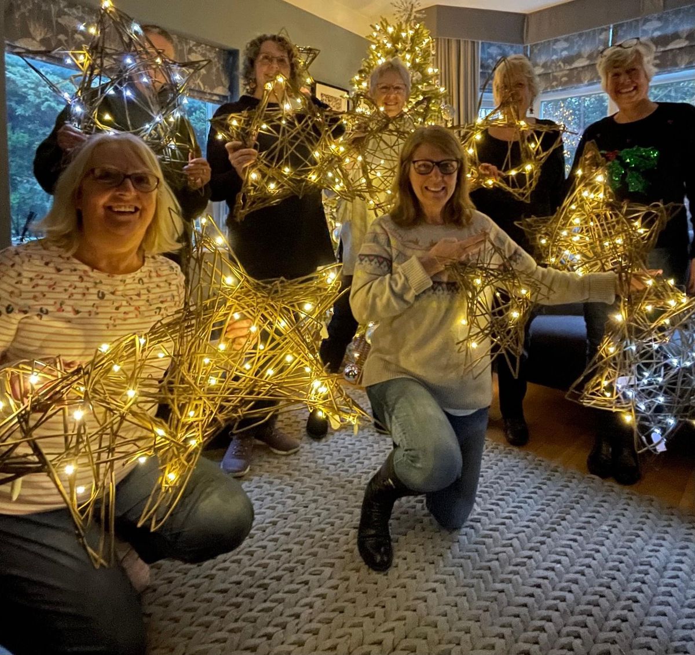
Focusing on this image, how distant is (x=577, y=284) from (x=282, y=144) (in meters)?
0.95

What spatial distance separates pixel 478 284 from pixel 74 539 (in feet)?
3.49

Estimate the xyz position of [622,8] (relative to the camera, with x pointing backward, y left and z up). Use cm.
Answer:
(-394, -196, 227)

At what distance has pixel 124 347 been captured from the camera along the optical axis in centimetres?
90

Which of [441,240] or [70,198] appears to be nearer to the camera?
[70,198]

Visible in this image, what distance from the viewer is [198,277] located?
0.92 m

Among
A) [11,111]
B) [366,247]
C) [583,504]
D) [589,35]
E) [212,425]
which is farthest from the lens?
[589,35]

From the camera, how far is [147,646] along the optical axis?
3.95 ft

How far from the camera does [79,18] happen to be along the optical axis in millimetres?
2676

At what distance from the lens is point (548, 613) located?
1306 millimetres

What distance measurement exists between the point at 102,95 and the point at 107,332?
0.55m

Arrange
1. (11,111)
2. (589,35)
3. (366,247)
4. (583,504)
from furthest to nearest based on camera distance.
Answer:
(589,35) → (11,111) → (583,504) → (366,247)

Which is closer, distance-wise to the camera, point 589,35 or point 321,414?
point 321,414

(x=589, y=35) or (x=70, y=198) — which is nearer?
(x=70, y=198)

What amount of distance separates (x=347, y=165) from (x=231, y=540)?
3.69ft

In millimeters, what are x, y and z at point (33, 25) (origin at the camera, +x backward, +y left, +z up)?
(-2498, 1417, 1366)

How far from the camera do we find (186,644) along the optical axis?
121cm

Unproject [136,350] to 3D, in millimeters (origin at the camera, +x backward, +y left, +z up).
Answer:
(-831, 316, -35)

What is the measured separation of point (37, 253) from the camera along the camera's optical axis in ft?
3.73

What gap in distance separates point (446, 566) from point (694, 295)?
4.06 feet

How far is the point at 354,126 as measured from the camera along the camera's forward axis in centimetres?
162

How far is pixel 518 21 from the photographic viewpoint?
4.44m

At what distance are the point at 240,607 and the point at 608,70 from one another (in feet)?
6.91
